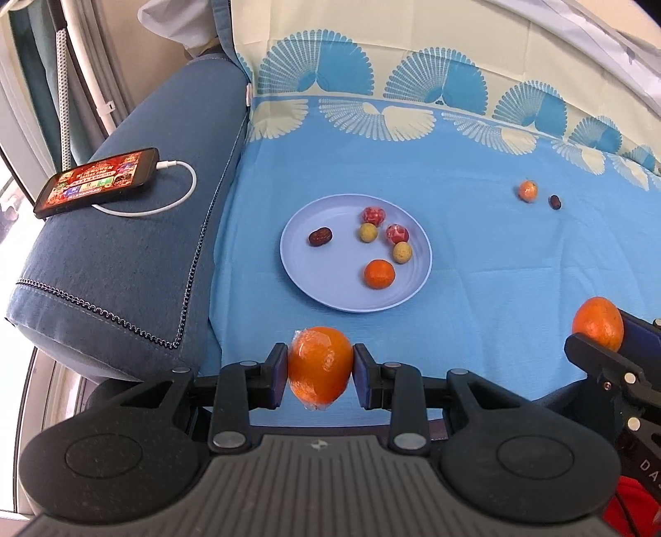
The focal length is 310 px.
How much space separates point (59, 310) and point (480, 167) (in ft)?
2.289

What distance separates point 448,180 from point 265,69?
1.511 ft

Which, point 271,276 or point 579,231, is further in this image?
point 579,231

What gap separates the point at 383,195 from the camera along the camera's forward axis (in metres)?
0.490

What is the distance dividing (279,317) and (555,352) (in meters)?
0.371

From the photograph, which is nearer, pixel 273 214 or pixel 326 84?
pixel 273 214

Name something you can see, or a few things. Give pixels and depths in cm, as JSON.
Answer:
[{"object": "dark date", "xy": [555, 201], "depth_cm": 47.7}, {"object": "blue sofa armrest", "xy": [124, 269], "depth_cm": 24.3}, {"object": "small wrapped orange fruit", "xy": [528, 190], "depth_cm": 47.0}, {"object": "light-blue plate", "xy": [331, 289], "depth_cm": 37.9}, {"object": "tangerine", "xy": [379, 274], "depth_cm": 36.8}, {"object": "phone", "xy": [97, 182], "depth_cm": 25.8}]

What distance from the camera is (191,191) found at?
283mm

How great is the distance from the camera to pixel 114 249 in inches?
9.54

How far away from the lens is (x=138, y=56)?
658mm

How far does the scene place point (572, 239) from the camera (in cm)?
42.8

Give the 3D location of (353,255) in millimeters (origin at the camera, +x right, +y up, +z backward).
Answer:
(43, 28, -411)

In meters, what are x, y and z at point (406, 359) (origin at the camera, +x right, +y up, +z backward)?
(0.096, -0.094, -0.330)

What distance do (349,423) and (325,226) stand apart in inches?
10.55

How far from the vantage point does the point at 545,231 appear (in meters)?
0.442

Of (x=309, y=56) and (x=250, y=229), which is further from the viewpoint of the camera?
(x=309, y=56)

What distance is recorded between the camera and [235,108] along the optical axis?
20.83 inches

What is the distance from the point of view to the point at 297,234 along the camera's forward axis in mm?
420
